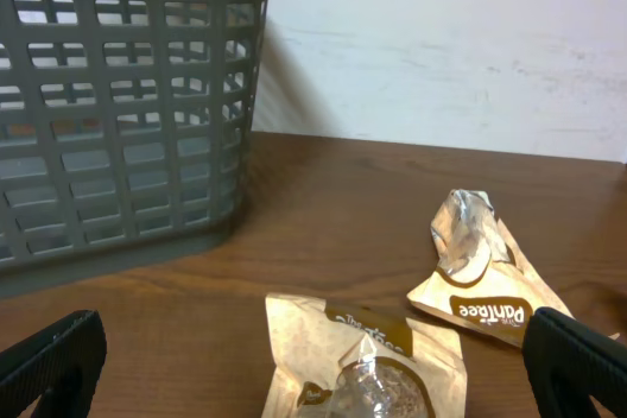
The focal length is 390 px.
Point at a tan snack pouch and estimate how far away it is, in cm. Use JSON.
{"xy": [369, 363], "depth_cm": 24.1}
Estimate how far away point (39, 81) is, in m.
0.212
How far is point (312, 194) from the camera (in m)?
0.477
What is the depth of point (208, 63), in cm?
25.4
